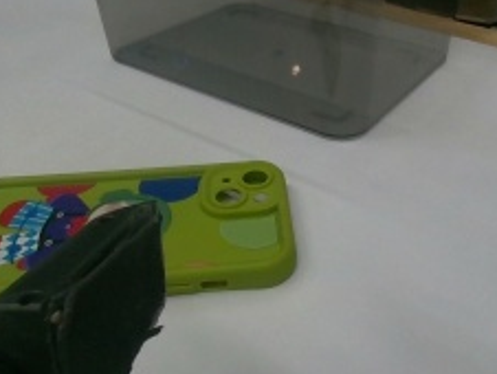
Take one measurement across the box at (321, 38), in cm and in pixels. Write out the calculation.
Actual size ≈ 24.8 cm
Edges: (108, 38), (447, 38)
Apparent size = 447 - 108 = 339 px
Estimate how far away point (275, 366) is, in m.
0.172
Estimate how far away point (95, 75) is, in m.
0.349
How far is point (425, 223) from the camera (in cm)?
23.1
